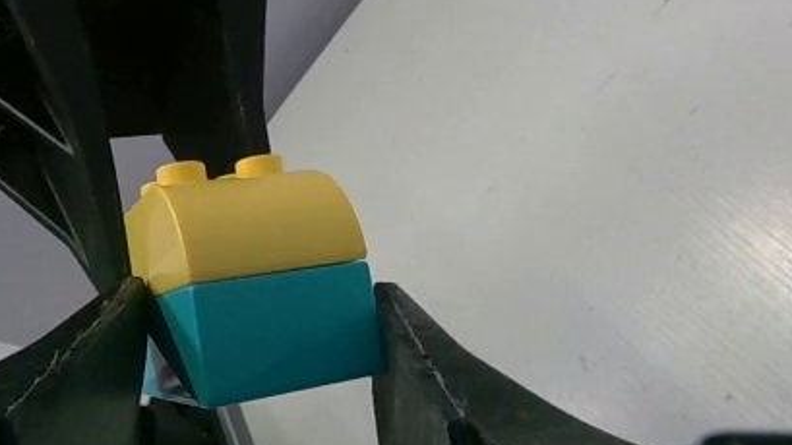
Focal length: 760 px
Operator: Is the blue brick at (299, 329) thinner than 2 inches in width? (Y/N)
Robot: Y
Operator: In this wrist photo, which way must the long yellow lego at (260, 219) be shifted sideways to sit at the horizontal centre?
Robot: right
Operator: On the screen, which way vertically is the long yellow lego at (260, 219) from the blue brick at (299, 329)? Up or down?
Robot: up
